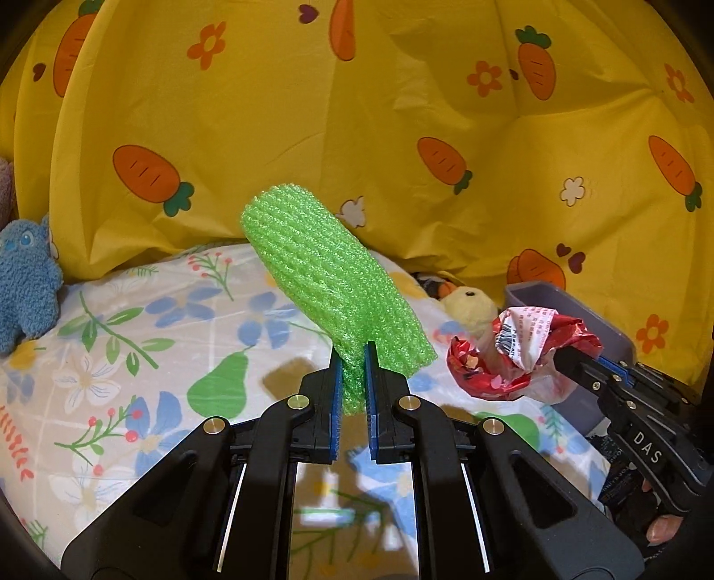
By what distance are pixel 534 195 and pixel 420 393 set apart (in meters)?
0.512

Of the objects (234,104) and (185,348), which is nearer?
(185,348)

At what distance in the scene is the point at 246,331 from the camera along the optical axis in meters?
0.294

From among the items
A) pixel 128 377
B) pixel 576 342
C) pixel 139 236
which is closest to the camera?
pixel 576 342

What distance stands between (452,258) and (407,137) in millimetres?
318

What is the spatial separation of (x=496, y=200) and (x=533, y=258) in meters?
0.165

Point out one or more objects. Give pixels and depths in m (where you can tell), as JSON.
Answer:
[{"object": "floral sheet", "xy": [134, 357], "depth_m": 0.218}, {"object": "yellow duck plush", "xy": [469, 304], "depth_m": 0.468}, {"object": "green foam net sleeve", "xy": [326, 277]}]

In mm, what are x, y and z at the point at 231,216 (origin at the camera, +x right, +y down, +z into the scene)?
(-195, -109, 396)

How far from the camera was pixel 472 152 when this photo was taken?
1.658 feet

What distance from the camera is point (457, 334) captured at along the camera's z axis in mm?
344

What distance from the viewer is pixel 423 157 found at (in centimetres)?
49.2

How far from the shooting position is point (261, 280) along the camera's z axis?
0.380m

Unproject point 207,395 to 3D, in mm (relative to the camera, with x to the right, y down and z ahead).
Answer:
(-135, 103, 211)

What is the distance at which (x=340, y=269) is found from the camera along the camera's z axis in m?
0.122

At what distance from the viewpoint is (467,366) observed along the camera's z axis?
155mm

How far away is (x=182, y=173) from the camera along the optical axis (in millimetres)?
348

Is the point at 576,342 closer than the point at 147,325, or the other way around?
the point at 576,342

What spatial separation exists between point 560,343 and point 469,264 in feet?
1.895
